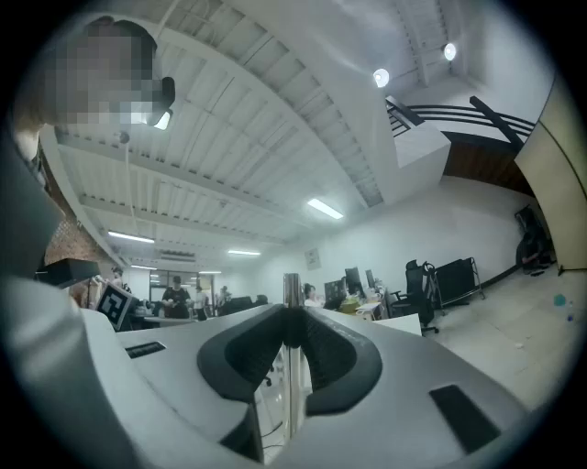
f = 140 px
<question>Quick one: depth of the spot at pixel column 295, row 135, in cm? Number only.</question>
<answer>177.1</answer>
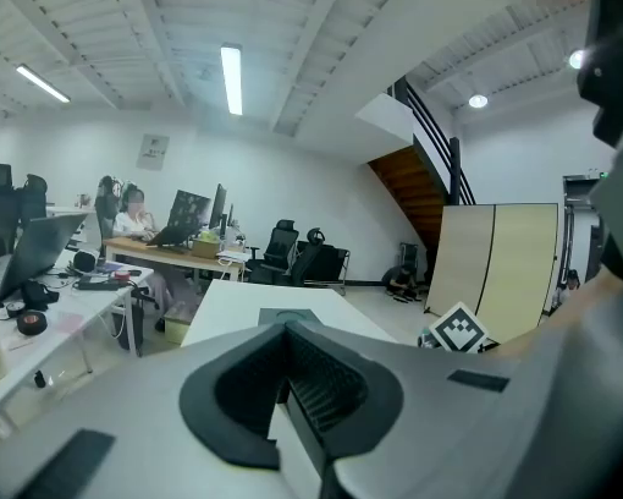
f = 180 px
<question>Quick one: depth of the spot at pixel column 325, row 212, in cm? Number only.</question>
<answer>405.0</answer>
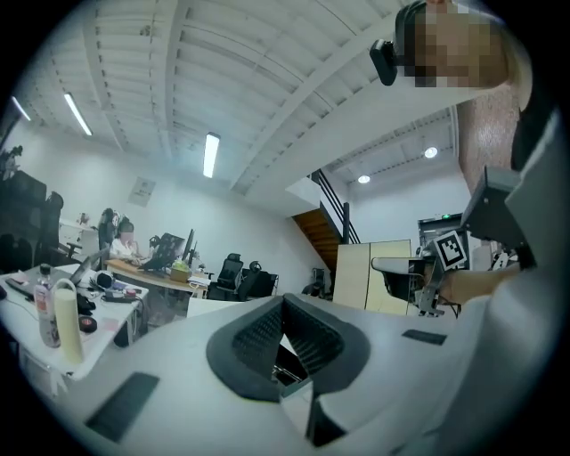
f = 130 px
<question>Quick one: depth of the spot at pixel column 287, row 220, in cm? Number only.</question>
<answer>509.0</answer>
